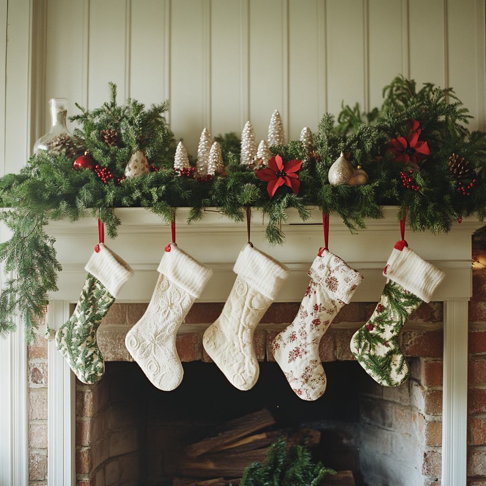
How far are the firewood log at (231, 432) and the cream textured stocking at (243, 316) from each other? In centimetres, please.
62.1 centimetres
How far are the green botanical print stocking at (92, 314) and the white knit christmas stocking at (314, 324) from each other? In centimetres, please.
70.5 centimetres
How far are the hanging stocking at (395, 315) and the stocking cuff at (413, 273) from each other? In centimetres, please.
14.5 centimetres
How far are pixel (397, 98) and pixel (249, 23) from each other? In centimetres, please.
60.6 centimetres
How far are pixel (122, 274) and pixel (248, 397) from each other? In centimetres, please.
78.3 centimetres
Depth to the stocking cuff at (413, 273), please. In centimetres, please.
170.5 centimetres
